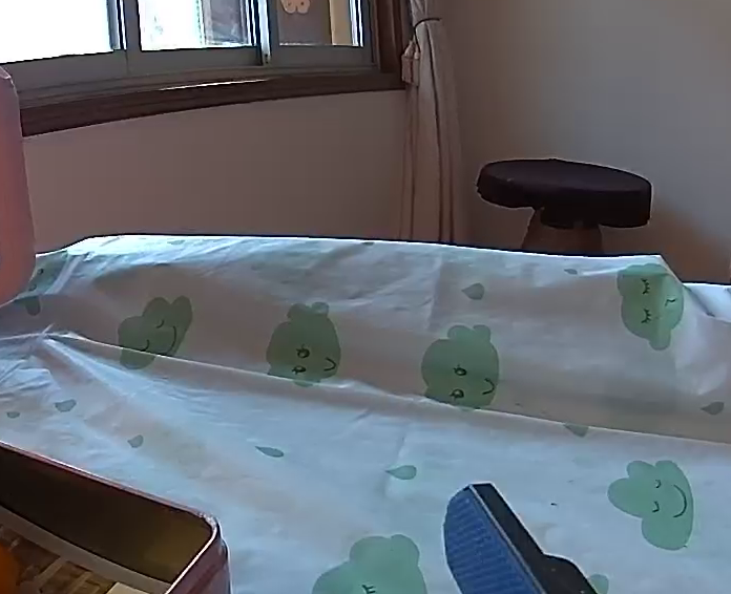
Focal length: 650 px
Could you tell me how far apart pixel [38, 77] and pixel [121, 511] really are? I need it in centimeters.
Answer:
My estimate is 123.6 cm.
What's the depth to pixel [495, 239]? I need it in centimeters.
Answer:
Approximately 243.5 cm.
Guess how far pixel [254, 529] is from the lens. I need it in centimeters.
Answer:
Around 24.6 cm.
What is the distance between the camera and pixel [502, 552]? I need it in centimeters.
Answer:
The camera is 9.0 cm from pixel [502, 552].
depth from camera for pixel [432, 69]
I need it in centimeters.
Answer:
It's about 223.1 cm away.
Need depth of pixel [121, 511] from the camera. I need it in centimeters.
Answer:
It's 20.2 cm away.
